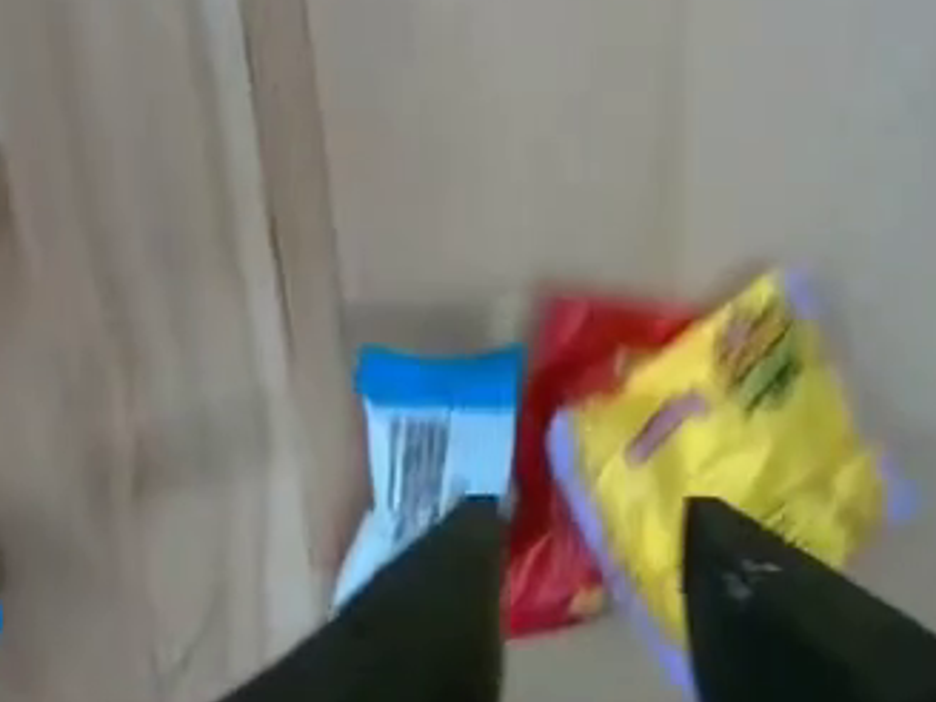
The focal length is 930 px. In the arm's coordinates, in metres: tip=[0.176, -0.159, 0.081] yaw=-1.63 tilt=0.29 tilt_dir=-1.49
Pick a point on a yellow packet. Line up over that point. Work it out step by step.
Yellow packet: at (754, 449)
Where the gripper would land: (451, 362)
Offset right in the image ≈ 0.070 m
Offset up in the image ≈ -0.027 m
Image right, in the arm's axes = (cos(yaw), sin(yaw)) = (cos(-1.63), sin(-1.63)) = (-0.059, -0.998)
Image up, in the arm's axes = (-sin(yaw), cos(yaw)) = (0.998, -0.059)
Move = offset right · image right + offset up · image up = 0.070 · (-0.059, -0.998) + (-0.027) · (0.998, -0.059) = (-0.031, -0.068) m
New position = tip + move = (0.176, -0.159) + (-0.031, -0.068) = (0.145, -0.227) m
Distance to move = √((-0.031)² + (-0.068)²) = 0.075 m
Lined up to begin with (within 0.02 m)? 0.075 ≥ 0.02, so no
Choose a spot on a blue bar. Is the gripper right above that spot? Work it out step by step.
Blue bar: at (426, 449)
Where the gripper would land: (451, 362)
Offset right in the image ≈ -0.006 m
Offset up in the image ≈ -0.016 m
Image right, in the arm's axes = (cos(yaw), sin(yaw)) = (cos(-1.63), sin(-1.63)) = (-0.059, -0.998)
Image up, in the arm's axes = (-sin(yaw), cos(yaw)) = (0.998, -0.059)
Move = offset right · image right + offset up · image up = -0.006 · (-0.059, -0.998) + (-0.016) · (0.998, -0.059) = (-0.016, 0.007) m
New position = tip + move = (0.176, -0.159) + (-0.016, 0.007) = (0.160, -0.152) m
Distance to move = √((-0.016)² + 0.007²) = 0.017 m
Lined up (within 0.02 m)? 0.017 < 0.02, so yes
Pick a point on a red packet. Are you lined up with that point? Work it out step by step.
Red packet: at (543, 532)
Where the gripper would land: (451, 362)
Offset right in the image ≈ 0.023 m
Offset up in the image ≈ -0.045 m
Image right, in the arm's axes = (cos(yaw), sin(yaw)) = (cos(-1.63), sin(-1.63)) = (-0.059, -0.998)
Image up, in the arm's axes = (-sin(yaw), cos(yaw)) = (0.998, -0.059)
Move = offset right · image right + offset up · image up = 0.023 · (-0.059, -0.998) + (-0.045) · (0.998, -0.059) = (-0.046, -0.020) m
New position = tip + move = (0.176, -0.159) + (-0.046, -0.020) = (0.130, -0.179) m
Distance to move = √((-0.046)² + (-0.020)²) = 0.050 m
Lined up (within 0.02 m)? 0.050 ≥ 0.02, so no
